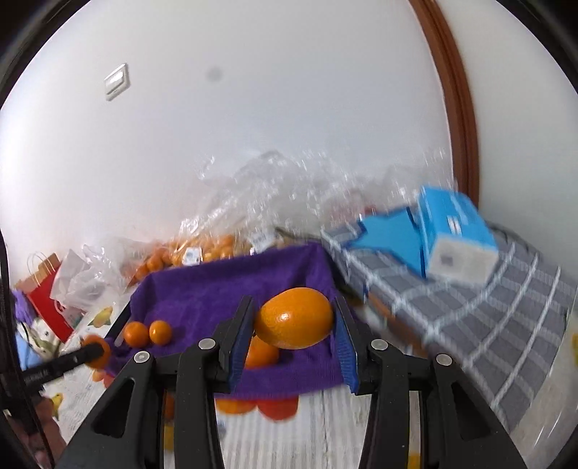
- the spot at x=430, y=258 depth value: 21 centimeters
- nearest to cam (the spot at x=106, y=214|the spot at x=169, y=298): the spot at x=169, y=298
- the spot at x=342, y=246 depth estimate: 27 centimeters
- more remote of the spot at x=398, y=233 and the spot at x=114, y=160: the spot at x=114, y=160
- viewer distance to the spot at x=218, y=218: 45 centimeters
